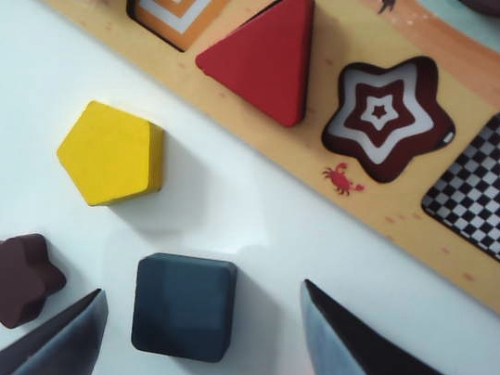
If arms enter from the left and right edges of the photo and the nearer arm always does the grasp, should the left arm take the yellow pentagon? yes
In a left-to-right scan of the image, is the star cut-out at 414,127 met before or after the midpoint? after
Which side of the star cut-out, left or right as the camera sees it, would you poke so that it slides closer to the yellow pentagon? right
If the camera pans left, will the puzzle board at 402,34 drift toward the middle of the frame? no
